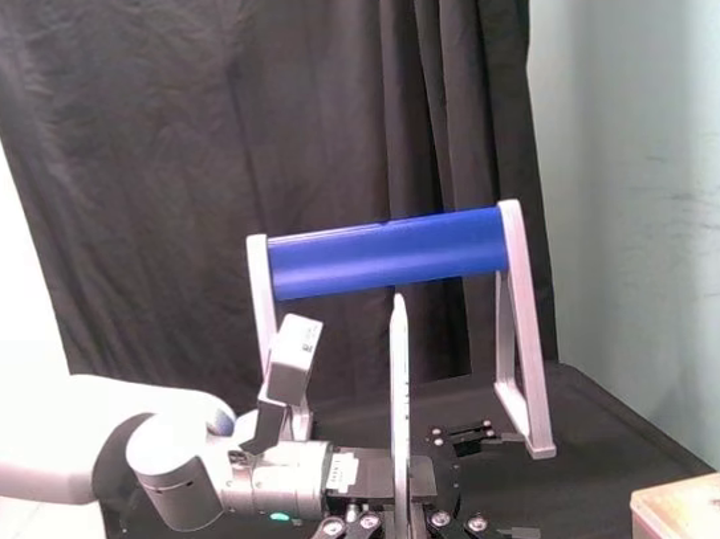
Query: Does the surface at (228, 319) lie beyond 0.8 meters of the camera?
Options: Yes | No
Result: Yes
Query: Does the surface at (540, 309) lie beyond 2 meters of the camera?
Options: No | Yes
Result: No
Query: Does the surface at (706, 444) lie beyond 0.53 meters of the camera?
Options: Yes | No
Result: Yes
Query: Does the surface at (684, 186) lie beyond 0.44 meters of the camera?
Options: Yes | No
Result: Yes
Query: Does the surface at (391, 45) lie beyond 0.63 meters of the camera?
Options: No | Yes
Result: Yes
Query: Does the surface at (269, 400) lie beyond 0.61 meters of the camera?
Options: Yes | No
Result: No
